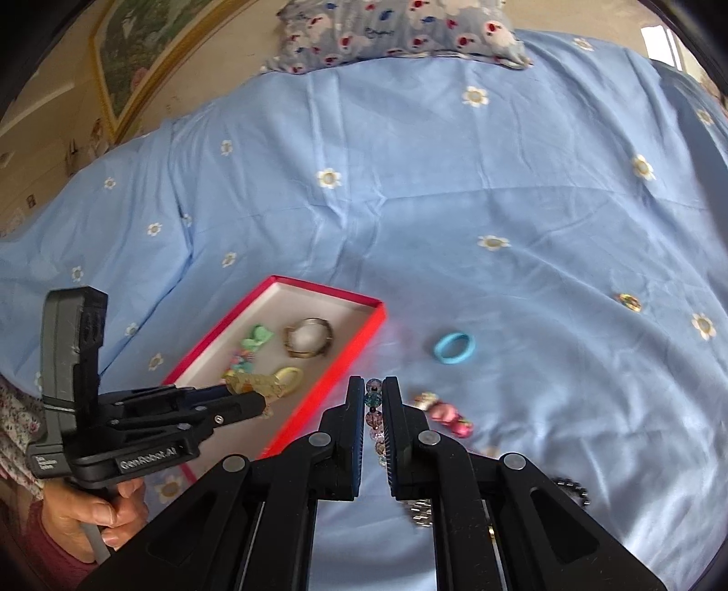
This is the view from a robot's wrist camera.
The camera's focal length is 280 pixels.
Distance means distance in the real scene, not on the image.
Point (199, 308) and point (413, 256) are 44.9 cm apart.
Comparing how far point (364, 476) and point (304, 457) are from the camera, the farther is point (364, 476).
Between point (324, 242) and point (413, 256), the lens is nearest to point (413, 256).
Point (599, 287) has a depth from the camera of 25.0 cm.
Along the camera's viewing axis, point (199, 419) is 13.3 cm out.
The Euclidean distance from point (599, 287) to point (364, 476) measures 32.6 cm.
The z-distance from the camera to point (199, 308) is 51.9 cm.
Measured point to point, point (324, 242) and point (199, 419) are 43.4 cm apart.
